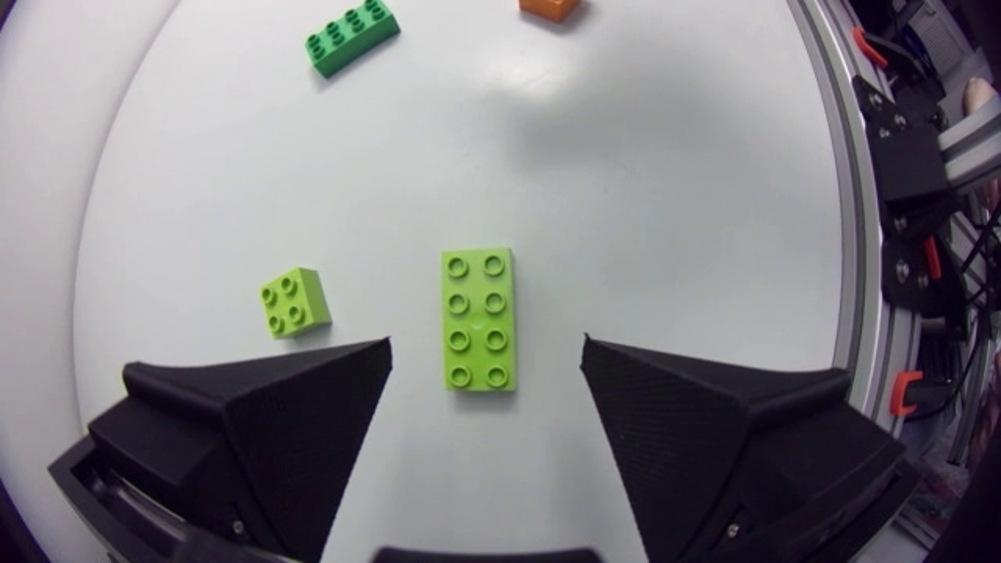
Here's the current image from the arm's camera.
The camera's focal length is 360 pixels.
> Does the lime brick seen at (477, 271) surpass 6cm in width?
no
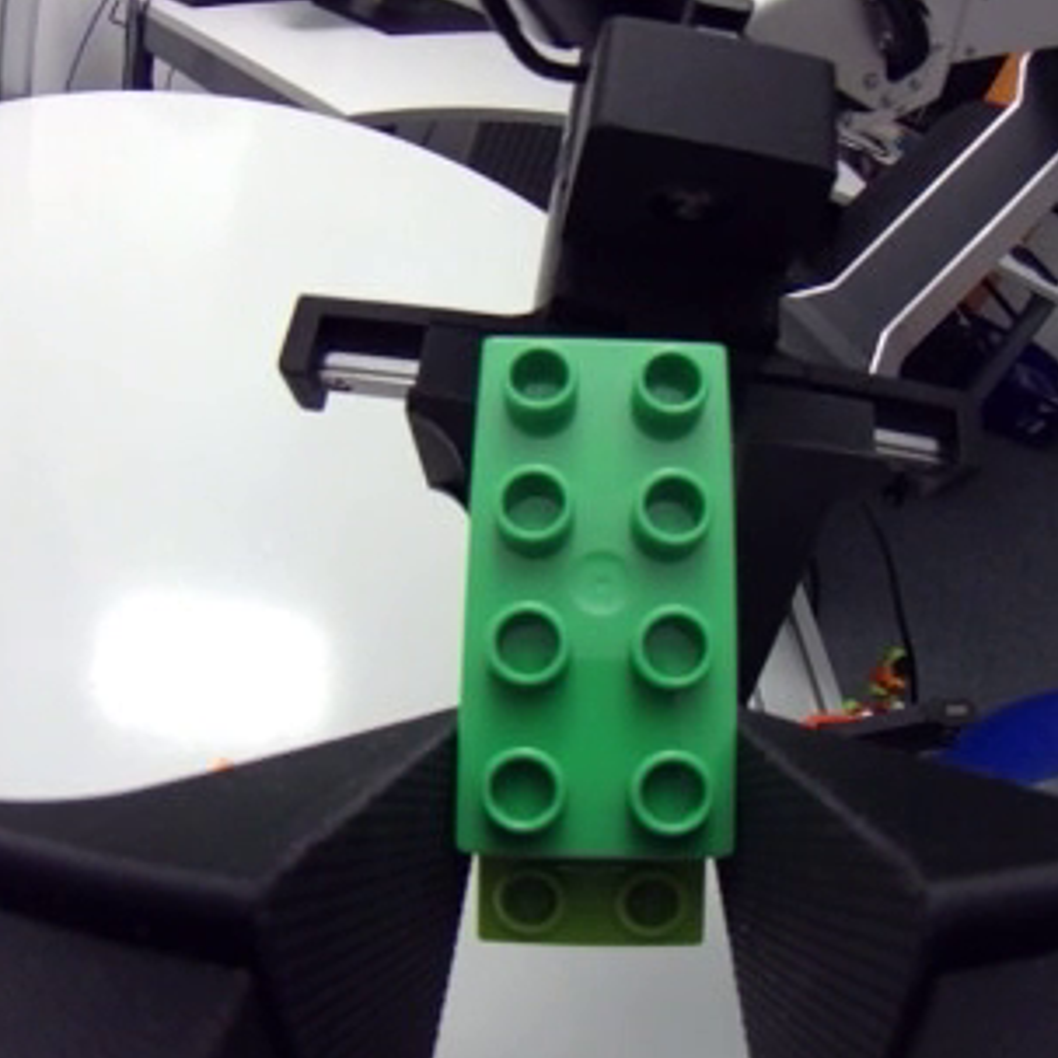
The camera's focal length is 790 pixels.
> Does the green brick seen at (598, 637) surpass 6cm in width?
no
